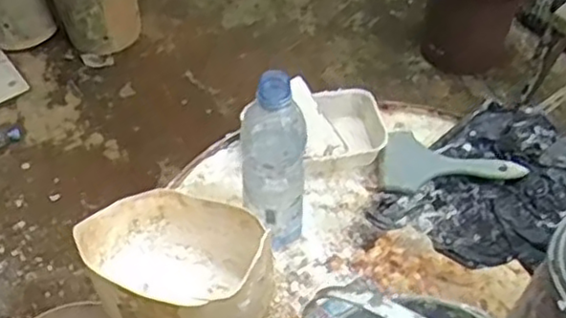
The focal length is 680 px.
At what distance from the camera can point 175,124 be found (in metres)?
2.309

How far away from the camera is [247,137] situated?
0.697 m

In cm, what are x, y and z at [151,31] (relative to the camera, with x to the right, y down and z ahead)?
(-52.7, -50.1, 271.6)

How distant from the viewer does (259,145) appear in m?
0.674

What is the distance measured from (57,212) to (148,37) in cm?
89.5

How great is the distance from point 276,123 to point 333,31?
2119 mm

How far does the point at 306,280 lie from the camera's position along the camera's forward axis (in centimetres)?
76.6

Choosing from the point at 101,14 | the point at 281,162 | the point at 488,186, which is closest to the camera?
the point at 281,162

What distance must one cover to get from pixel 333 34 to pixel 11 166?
1.299m

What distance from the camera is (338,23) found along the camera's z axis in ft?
8.974

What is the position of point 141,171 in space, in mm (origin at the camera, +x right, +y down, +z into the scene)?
(-453, 41, 2143)

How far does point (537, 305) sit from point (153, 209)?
408 mm

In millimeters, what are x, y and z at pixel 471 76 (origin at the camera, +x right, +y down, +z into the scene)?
(665, -287, 2499)

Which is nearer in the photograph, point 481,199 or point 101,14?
point 481,199

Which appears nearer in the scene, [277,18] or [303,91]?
[303,91]

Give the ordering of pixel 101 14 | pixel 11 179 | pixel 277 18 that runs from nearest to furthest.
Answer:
pixel 11 179 < pixel 101 14 < pixel 277 18

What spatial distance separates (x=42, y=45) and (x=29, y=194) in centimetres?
77.3

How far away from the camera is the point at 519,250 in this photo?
0.807 m

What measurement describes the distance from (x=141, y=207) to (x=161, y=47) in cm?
197.5

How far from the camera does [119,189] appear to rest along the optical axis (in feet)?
6.831

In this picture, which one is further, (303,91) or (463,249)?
(303,91)

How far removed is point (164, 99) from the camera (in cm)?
241.7

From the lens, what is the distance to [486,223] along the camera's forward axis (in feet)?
2.738
